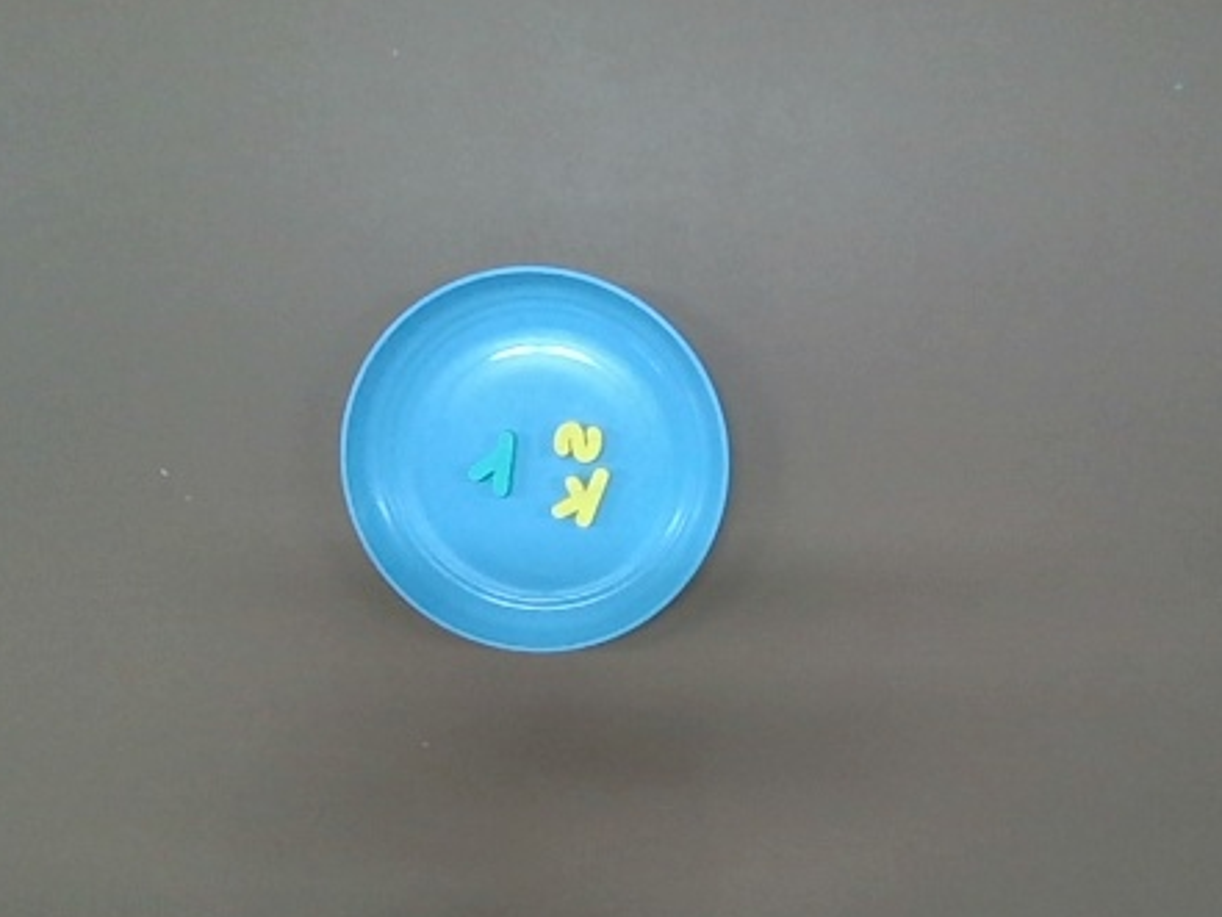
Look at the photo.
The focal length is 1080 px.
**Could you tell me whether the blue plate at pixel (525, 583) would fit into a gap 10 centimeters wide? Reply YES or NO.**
NO

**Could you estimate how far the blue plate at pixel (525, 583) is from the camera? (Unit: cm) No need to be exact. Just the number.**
58

